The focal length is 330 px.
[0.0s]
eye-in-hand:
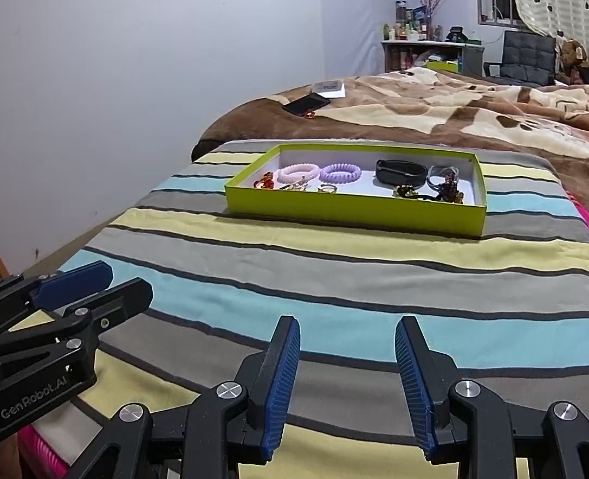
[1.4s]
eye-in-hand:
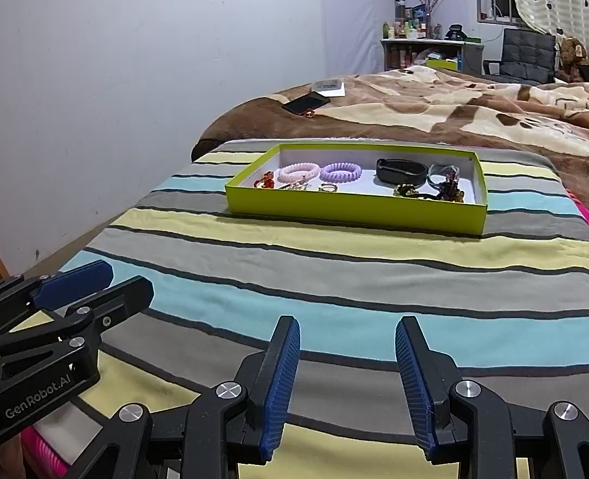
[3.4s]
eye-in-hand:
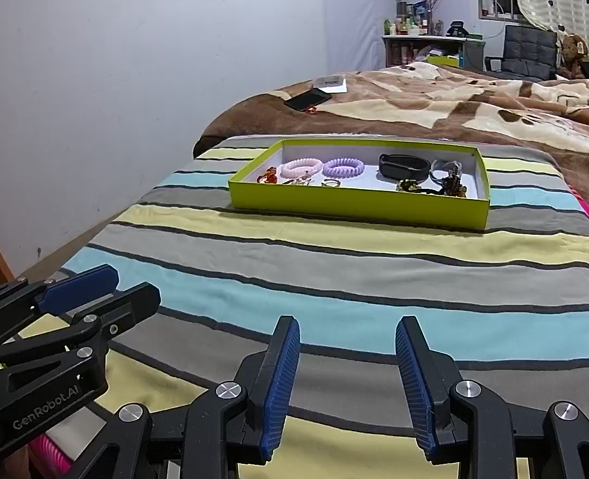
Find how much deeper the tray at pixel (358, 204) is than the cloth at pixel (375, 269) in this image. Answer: ~5.9 centimeters.
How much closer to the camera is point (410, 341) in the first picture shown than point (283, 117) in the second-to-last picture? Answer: 83.1 centimeters.
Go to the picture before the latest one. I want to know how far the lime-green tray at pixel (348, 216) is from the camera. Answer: ~32.4 centimeters.
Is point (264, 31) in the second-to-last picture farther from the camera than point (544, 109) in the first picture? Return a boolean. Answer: True
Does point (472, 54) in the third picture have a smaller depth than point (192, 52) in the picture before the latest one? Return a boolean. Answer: False
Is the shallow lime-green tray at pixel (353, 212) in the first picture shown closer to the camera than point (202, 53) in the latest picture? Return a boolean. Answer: True
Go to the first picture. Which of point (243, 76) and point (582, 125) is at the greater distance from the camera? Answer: Point (243, 76).
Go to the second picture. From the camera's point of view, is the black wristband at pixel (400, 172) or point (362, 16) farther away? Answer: Point (362, 16).
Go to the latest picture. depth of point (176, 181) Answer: ~49.3 centimeters.
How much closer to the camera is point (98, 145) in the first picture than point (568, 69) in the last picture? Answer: 20.5 centimeters.
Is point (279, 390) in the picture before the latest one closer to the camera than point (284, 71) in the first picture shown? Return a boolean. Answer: True
